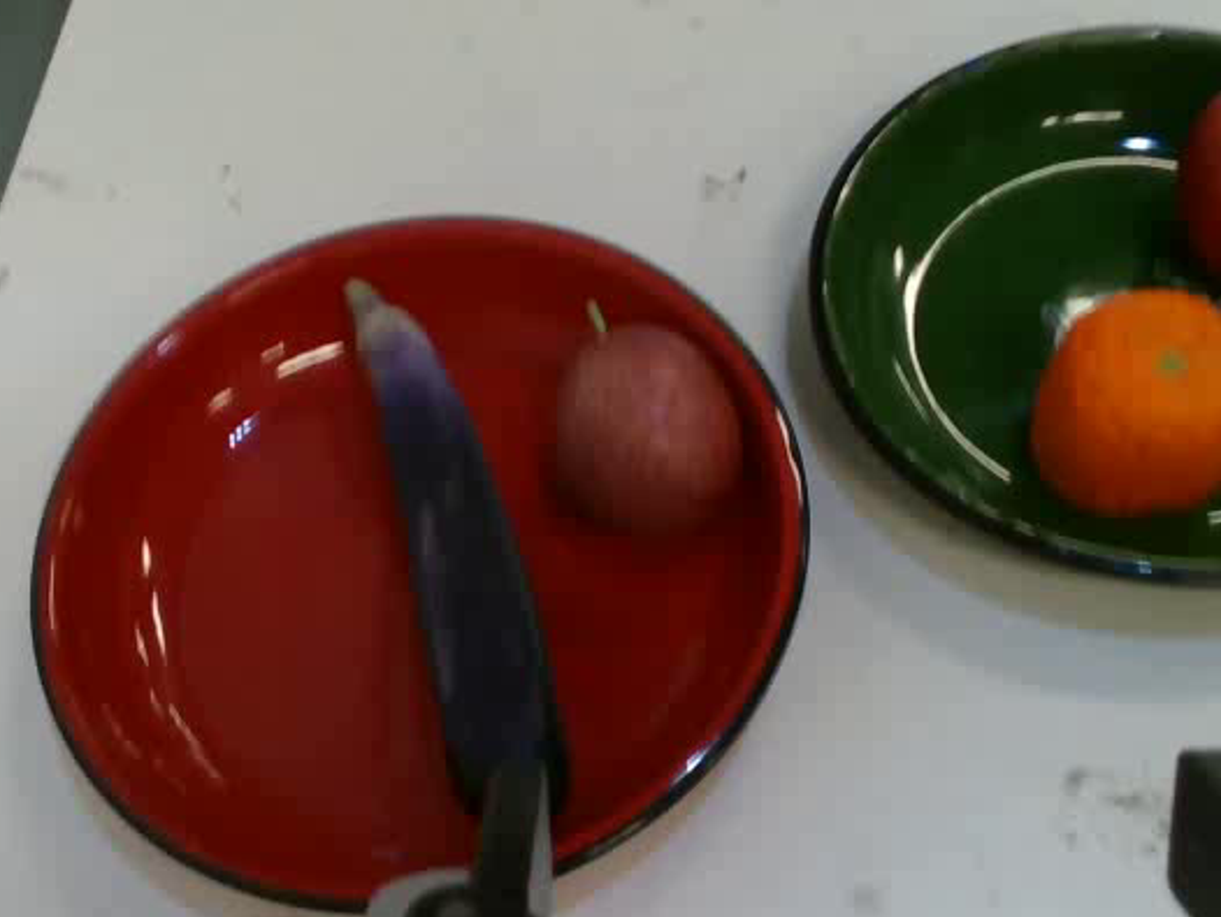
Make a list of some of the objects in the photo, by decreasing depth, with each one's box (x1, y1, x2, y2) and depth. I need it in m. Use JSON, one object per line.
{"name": "red plate", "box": [32, 218, 808, 908], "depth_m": 0.462}
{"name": "purple eggplant", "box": [346, 281, 569, 813], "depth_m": 0.418}

